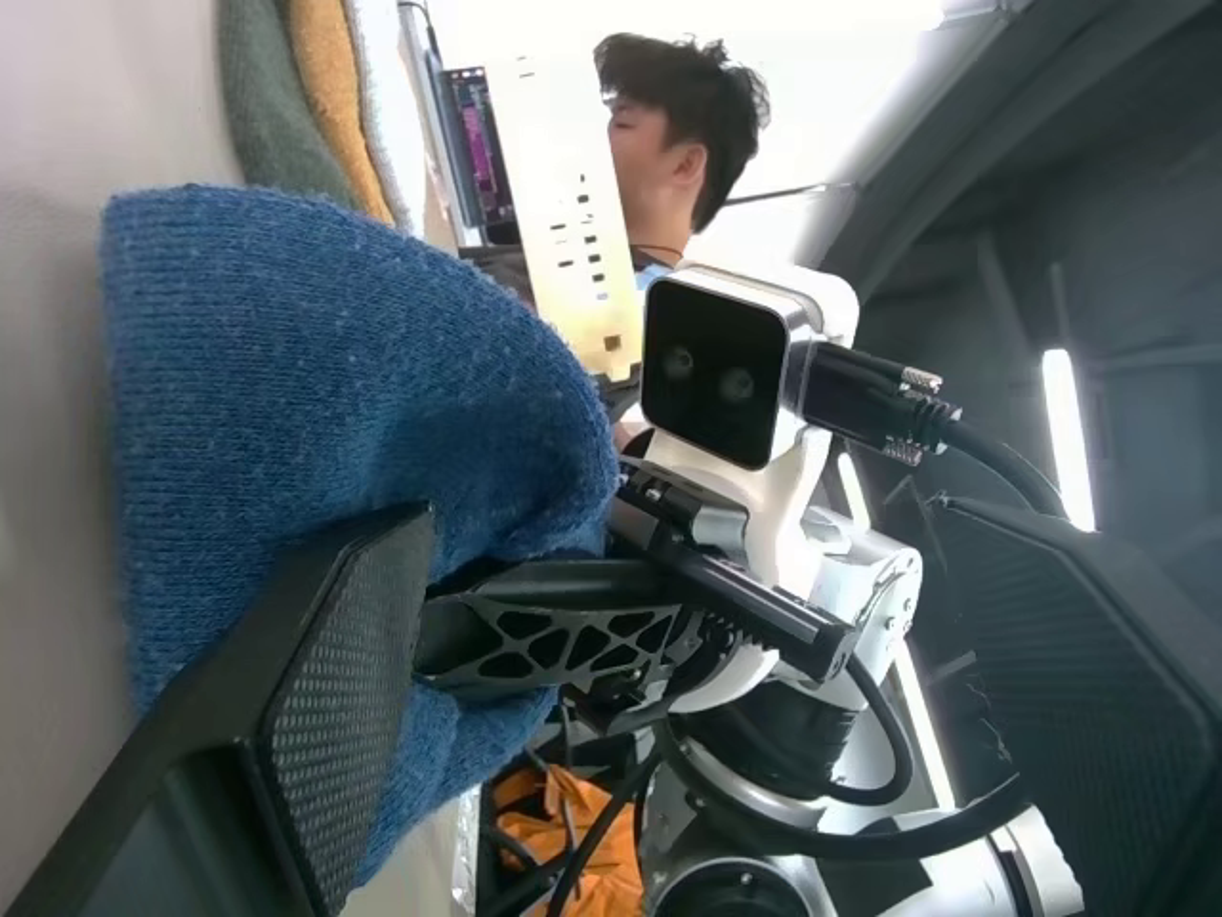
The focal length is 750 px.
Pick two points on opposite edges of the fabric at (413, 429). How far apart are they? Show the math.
Actual size ≈ 6.4 cm
Endpoints: (114, 451), (604, 415)
Size in pixels = √((604 − 114)² + (451 − 415)²) = 491 px
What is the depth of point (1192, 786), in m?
0.057
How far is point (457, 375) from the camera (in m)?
0.096
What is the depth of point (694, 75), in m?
0.905
